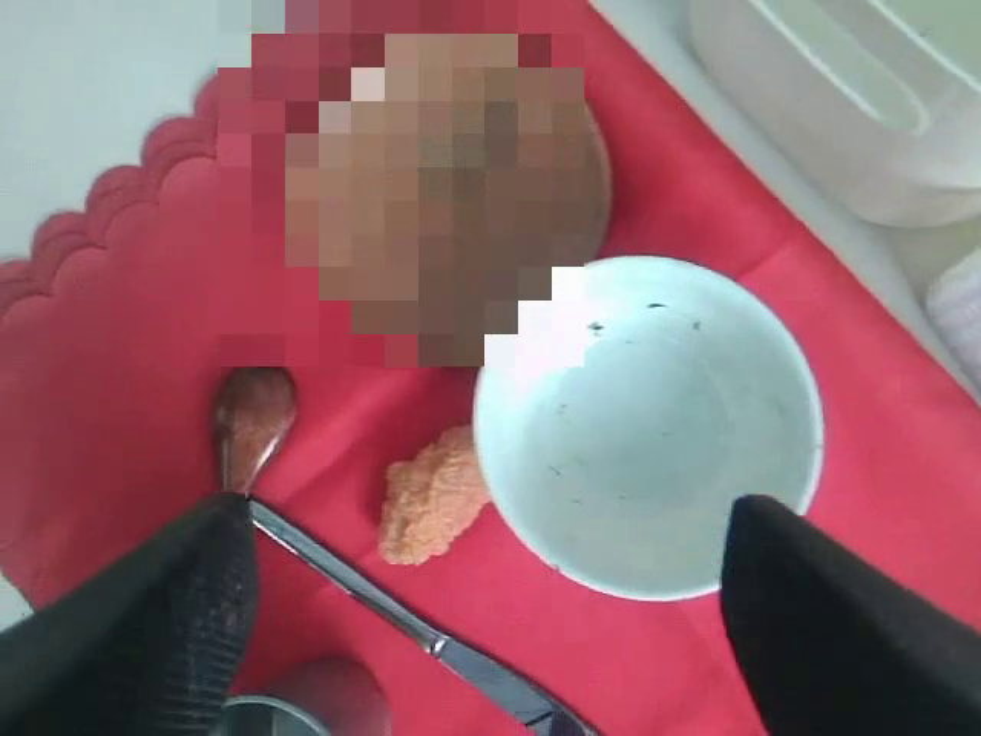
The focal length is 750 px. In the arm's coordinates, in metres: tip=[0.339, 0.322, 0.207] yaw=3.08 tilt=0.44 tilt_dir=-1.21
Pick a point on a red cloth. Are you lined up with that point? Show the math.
Red cloth: pixel (111, 364)
Where the gripper would land: (574, 438)
Offset right in the picture ≈ -0.230 m
Offset up in the picture ≈ 0.029 m
Picture right, in the arm's axes = (cos(yaw), sin(yaw)) = (cos(3.08), sin(3.08)) = (-0.998, 0.062)
Picture up, in the arm's axes = (-sin(yaw), cos(yaw)) = (-0.062, -0.998)
Move = offset right × picture right + offset up × picture up = -0.230 × (-0.998, 0.062) + 0.029 × (-0.062, -0.998) = (0.228, -0.043) m
Goal = tip + move = (0.339, 0.322) + (0.228, -0.043) = (0.567, 0.279) m
Length of the move = √(0.228² + (-0.043)²) = 0.232 m
Lined up (within 0.02 m)? 0.232 ≥ 0.02, so no
